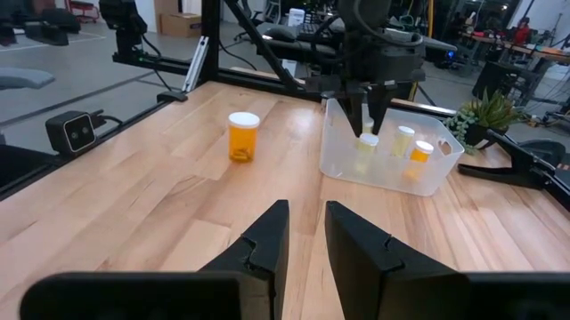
What would you say the width of the lone amber bottle at (244, 136) is (cm)? Just the number.
=> 3.8
The lone amber bottle at (244, 136) is how far from the camera (cm)? Just the number.
=> 41.4
What's the overall length of the lone amber bottle at (244, 136) (cm)? Just the number.
=> 7.5
